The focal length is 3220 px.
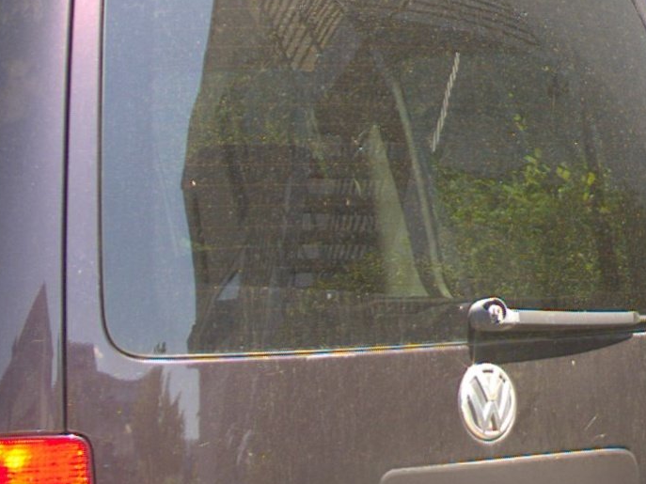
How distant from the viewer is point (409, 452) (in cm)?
464

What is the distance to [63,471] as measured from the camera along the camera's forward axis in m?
4.32

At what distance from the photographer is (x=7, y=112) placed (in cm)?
426

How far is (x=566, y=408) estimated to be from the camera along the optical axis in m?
4.76

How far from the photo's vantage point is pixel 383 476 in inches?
179

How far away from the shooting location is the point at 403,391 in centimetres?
459

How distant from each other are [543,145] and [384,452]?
51cm

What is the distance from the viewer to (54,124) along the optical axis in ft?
14.3

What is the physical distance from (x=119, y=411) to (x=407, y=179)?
120 cm

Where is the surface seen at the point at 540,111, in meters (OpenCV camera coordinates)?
(0.33, -0.20, 4.89)

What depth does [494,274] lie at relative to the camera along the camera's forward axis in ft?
15.5

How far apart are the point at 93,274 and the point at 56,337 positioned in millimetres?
107

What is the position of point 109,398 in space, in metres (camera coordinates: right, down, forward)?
(-0.28, 0.21, 4.30)

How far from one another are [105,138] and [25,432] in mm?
403

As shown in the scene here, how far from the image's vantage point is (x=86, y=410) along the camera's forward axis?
433 cm

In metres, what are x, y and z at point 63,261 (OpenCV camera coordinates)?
(-0.34, 0.03, 4.32)

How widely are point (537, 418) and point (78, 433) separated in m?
0.74
